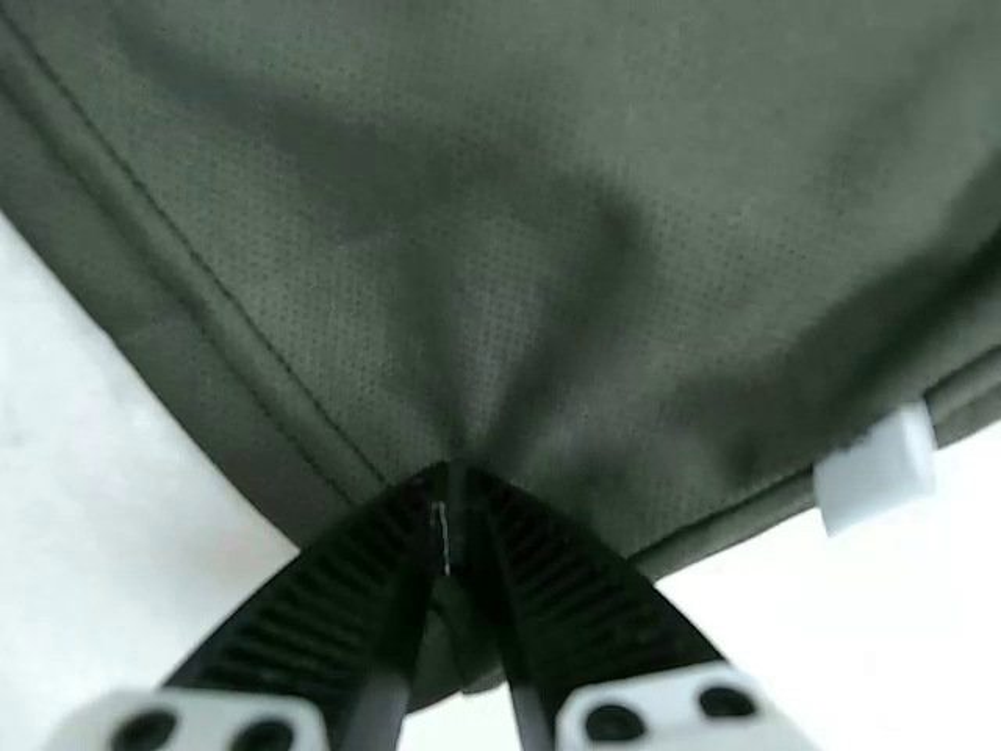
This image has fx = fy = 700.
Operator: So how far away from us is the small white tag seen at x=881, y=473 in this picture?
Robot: I'd say 0.116 m.
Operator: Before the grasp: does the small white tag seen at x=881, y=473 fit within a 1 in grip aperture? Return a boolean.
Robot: true
